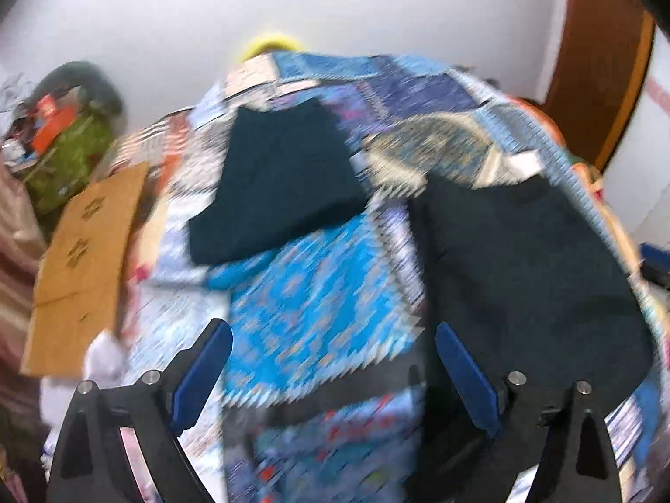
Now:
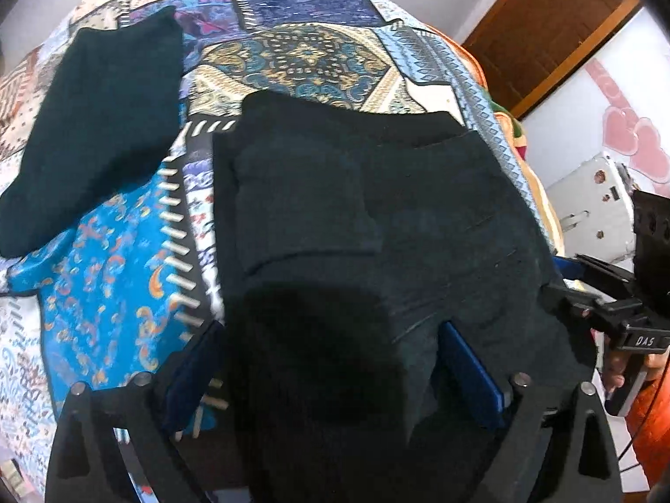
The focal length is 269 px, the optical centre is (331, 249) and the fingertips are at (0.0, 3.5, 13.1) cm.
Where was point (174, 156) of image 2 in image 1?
[370, 210]
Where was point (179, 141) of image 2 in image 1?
[373, 201]
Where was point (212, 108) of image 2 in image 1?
[392, 180]
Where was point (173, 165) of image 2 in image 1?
[372, 215]
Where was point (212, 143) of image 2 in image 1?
[405, 205]
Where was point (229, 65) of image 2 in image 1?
[389, 151]
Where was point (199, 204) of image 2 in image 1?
[396, 241]
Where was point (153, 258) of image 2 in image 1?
[365, 274]
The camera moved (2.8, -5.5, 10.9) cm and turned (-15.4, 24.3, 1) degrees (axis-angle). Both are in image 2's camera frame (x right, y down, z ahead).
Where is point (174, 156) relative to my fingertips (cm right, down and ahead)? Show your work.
Same point in image 1: (370, 210)
Lens distortion: too large to triangulate
Depth ≈ 13.9 cm
Right of the camera ≈ -9.8 cm
Down from the camera ≈ -5.8 cm
From the fingertips = (right, down, depth) − fingertips = (-9.8, -5.8, 13.9) − (0.0, 3.5, 13.1) = (-9.8, -9.3, 0.8) cm
Would closing now pinch that exact spot? no
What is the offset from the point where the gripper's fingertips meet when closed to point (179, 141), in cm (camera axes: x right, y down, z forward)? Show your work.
Same point in image 1: (373, 201)
Lens distortion: too large to triangulate
Depth ≈ 14.1 cm
Right of the camera ≈ -9.7 cm
Down from the camera ≈ -6.9 cm
From the fingertips = (right, down, depth) − fingertips = (-9.7, -6.9, 14.1) − (0.0, 3.5, 13.1) = (-9.7, -10.4, 1.0) cm
Would closing now pinch that exact spot? no
